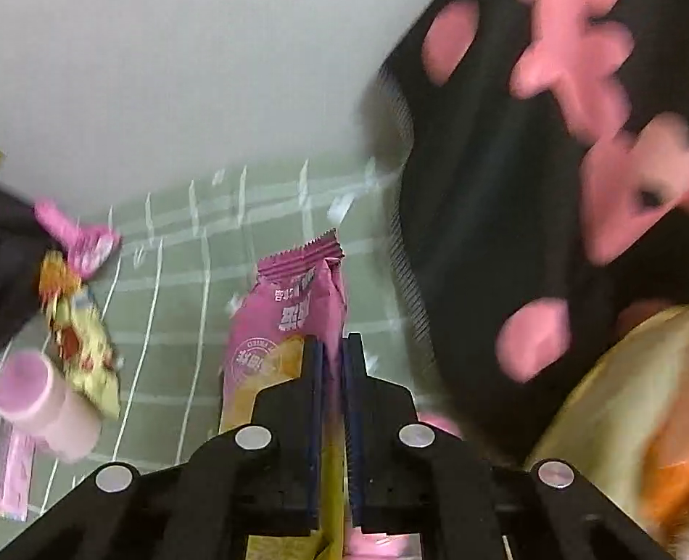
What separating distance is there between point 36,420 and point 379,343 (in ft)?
0.72

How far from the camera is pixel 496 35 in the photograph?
0.19 m

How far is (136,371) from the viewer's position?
0.985ft

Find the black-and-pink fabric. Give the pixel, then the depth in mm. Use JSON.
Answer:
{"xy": [655, 77], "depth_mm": 178}

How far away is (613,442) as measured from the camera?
130 mm

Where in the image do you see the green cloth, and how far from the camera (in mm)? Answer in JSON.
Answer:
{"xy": [183, 273], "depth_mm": 341}

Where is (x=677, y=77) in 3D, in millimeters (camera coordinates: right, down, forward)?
(176, -99, 167)

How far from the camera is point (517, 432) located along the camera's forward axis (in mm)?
215

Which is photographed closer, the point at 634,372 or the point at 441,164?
the point at 634,372

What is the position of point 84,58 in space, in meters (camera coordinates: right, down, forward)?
(-0.197, -0.164, 0.266)

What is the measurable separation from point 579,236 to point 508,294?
0.176 ft

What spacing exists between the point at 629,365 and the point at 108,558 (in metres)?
0.18

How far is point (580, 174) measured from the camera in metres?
0.22

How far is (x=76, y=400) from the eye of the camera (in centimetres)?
24.3

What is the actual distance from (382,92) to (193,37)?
0.454 ft

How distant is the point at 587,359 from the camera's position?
20.9 centimetres

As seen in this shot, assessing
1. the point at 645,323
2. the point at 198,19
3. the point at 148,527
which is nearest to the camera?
the point at 148,527

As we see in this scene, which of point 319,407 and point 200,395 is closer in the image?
point 319,407

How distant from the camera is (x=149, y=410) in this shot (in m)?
0.28
